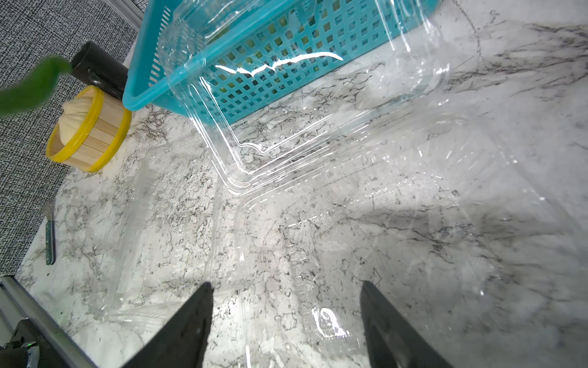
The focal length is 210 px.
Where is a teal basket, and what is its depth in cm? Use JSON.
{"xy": [340, 27], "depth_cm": 19.6}
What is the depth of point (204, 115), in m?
0.259
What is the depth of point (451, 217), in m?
0.151
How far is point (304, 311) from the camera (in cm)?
17.3
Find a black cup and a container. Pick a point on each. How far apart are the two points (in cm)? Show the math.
Black cup: at (96, 68), depth ~ 43.1 cm
Container: at (90, 148), depth ~ 40.6 cm
Gap in the image plane ~ 16.2 cm
Depth gap = 43.1 - 40.6 = 2.5 cm
Distance = sqrt(gap in the image plane**2 + depth gap**2) = sqrt(16.2**2 + 2.5**2) = 16.4 cm
